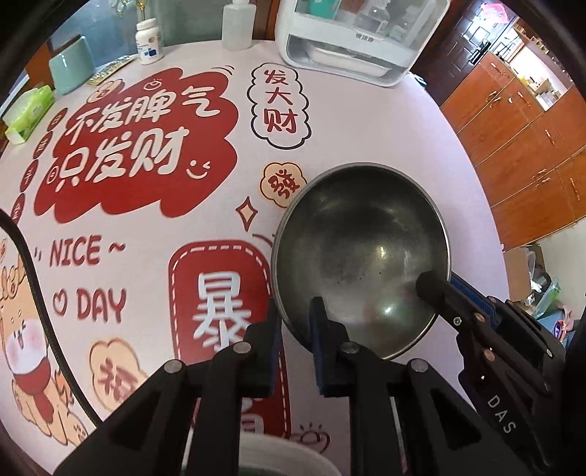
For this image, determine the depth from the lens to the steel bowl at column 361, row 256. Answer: 14.3 centimetres
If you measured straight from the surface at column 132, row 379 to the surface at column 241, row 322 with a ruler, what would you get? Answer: 12.5 centimetres
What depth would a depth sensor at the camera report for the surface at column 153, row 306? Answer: 16.9 centimetres
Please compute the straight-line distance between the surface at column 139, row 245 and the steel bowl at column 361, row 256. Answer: 19.5 centimetres
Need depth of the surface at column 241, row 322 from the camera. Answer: 18.2 centimetres
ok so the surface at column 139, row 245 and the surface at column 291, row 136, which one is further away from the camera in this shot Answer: the surface at column 291, row 136
